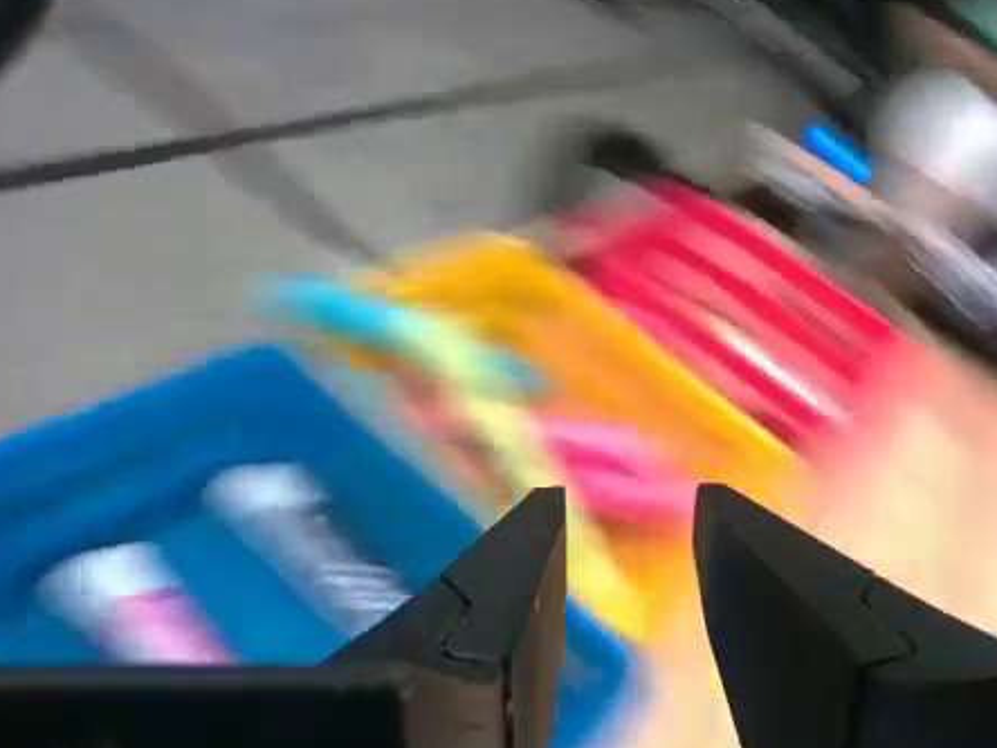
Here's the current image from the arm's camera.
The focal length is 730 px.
Input: If a curtain were drawn across the photo starting from the left edge, would the blue bin located at [88, 481] be hidden before the centre is?
Output: yes
Input: Which half of a mirrored copy of this photo contains the part of the blue bin located at [88, 481], right or left?
Output: right
